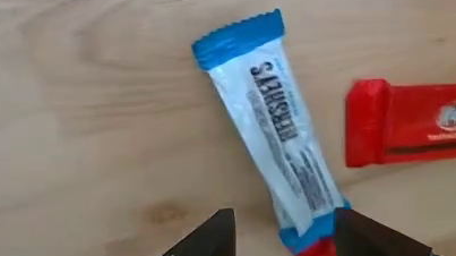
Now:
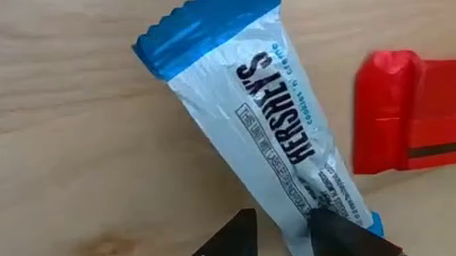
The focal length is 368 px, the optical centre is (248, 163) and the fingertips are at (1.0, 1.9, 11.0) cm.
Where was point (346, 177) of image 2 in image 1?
[322, 160]
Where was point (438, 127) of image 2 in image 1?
[406, 133]
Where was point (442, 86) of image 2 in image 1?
[407, 104]
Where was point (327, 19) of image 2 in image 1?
[324, 58]
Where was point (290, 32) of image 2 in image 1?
[291, 58]
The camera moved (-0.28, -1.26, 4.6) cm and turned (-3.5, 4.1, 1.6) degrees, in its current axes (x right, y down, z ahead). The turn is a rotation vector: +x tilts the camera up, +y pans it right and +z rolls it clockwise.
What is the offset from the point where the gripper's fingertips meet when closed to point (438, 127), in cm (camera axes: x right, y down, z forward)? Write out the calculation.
Same point in image 1: (406, 133)
Lens distortion: small
Without the rotation = (406, 133) rotated by (3.5, -4.1, -1.6) degrees = (376, 107)
Parallax in x = 376 - 438 = -62 px
Pixels from centre = 376 - 248 = 128 px
Depth = (focal length * move right - pixels from centre * move ahead) / parallax = (368 * (-0.28) - 128 * 4.6) / (-62) = (-103.04 - 588.8) / (-62) = -691.84 / (-62) = 11.2 cm
Right of the camera = (x - centre x) * depth / focal length = (438 - 248) * 11.2 / 368 = 5.8 cm
Down from the camera = (y - centre y) * depth / focal length = (127 - 163) * 11.2 / 368 = -1.1 cm
Offset = (right, down, depth) - fingertips = (5.8, -1.1, 11.2) - (1.0, 1.9, 11.0) = (4.8, -3.0, 0.2) cm
Between the fingers? no
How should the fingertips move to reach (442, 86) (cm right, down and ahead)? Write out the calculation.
Same point in image 1: (407, 104)
Lens distortion: small
Without the rotation = (407, 104) rotated by (3.5, -4.1, -1.6) degrees = (376, 79)
Parallax in x = 376 - 442 = -66 px
Pixels from centre = 376 - 248 = 128 px
Depth = (focal length * move right - pixels from centre * move ahead) / parallax = (368 * (-0.28) - 128 * 4.6) / (-66) = (-103.04 - 588.8) / (-66) = -691.84 / (-66) = 10.5 cm
Right of the camera = (x - centre x) * depth / focal length = (442 - 248) * 10.5 / 368 = 5.5 cm
Down from the camera = (y - centre y) * depth / focal length = (86 - 163) * 10.5 / 368 = -2.2 cm
Offset = (right, down, depth) - fingertips = (5.5, -2.2, 10.5) - (1.0, 1.9, 11.0) = (4.5, -4.1, -0.5) cm
Between the fingers? no
